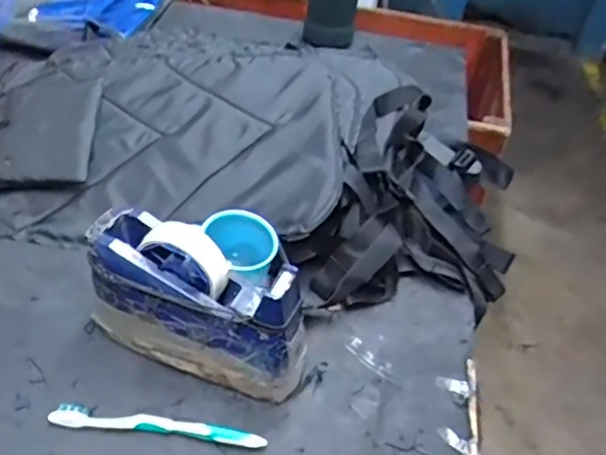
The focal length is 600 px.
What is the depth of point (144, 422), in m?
0.495
